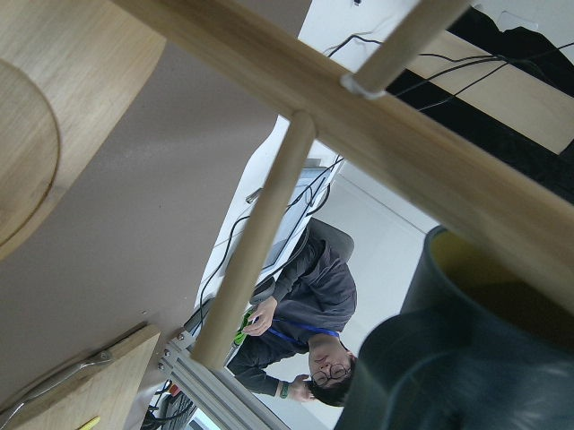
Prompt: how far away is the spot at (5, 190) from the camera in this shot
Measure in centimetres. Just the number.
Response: 20.0

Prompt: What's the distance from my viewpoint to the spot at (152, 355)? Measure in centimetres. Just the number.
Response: 51.7

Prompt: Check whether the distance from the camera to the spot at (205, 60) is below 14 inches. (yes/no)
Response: Yes

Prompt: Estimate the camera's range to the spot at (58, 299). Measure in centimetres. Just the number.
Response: 30.3

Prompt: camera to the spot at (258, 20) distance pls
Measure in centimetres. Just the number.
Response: 13.8

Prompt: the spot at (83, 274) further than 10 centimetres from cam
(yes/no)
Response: Yes

